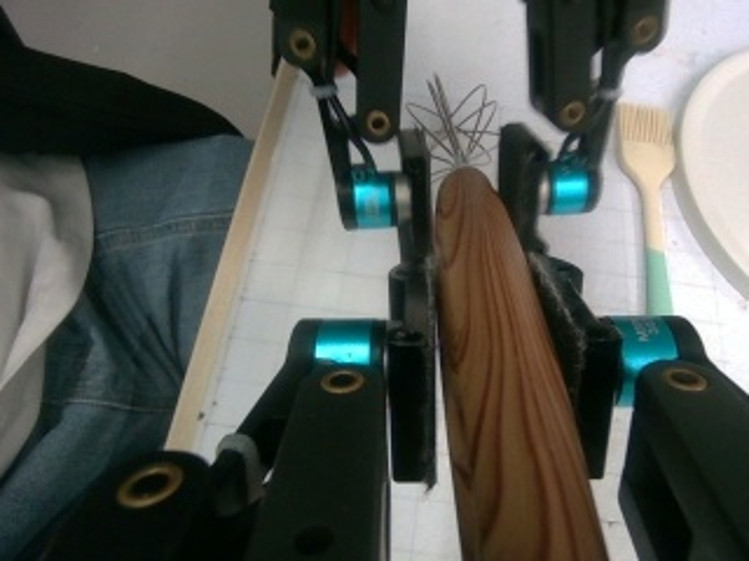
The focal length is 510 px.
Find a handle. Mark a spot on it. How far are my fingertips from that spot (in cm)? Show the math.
Where the fingertips would meet: pixel (468, 318), depth: about 11.2 cm
Handle: pixel (495, 351), depth: about 8.1 cm
Forward = object depth - fingertip depth = 8.1 - 11.2 = -3.1 cm
Right of the fingertips: about 0.2 cm
Down from the fingertips: about 0.3 cm
Distance = sqrt(forward^2 + right^2 + down^2) = sqrt((-3.1)^2 + 0.2^2 + 0.3^2) = 3.1 cm
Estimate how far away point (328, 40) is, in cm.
11.8
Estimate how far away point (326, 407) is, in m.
0.064
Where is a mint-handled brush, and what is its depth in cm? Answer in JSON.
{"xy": [649, 199], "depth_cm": 27.6}
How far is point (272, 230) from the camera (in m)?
0.257
